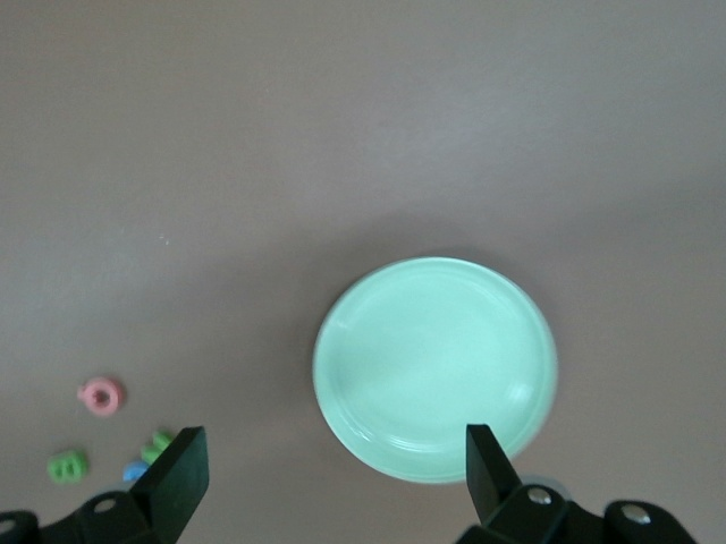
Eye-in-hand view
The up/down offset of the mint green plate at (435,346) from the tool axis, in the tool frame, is 29 mm down.
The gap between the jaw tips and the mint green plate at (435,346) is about 230 mm.
